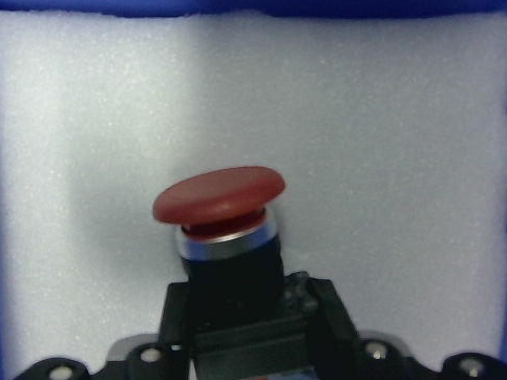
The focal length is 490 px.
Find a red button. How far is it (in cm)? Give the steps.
Location: (208, 198)
Edges: (155, 201), (274, 197)
Span in the image = sqrt((274 - 155)^2 + (201 - 197)^2) = 119 px
Physical span ≈ 3.5 cm
Depth = focal length * physical span / span in the image = 490 * 3.5 / 119 = 14.4 cm
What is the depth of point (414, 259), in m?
0.164
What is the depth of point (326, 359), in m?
0.131
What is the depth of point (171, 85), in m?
0.158
